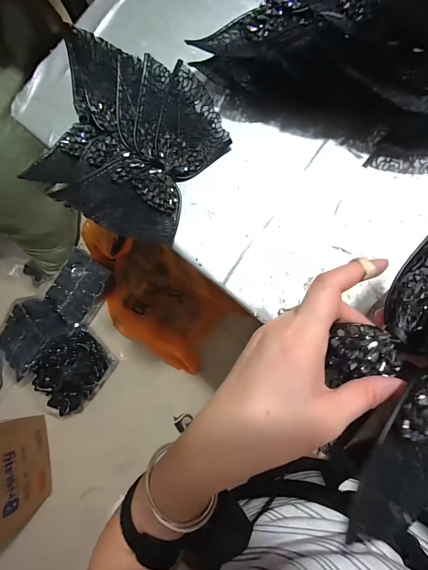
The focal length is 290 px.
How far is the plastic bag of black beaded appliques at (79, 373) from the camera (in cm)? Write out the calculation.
Endpoints: (102, 343), (46, 406)
Actual size: about 29.5 cm
Size in pixels = sqrt((102 - 46)^2 + (406 - 343)^2) = 84 px
Depth = focal length * actual size / size in pixels = 290 * 29.5 / 84 = 101.8 cm
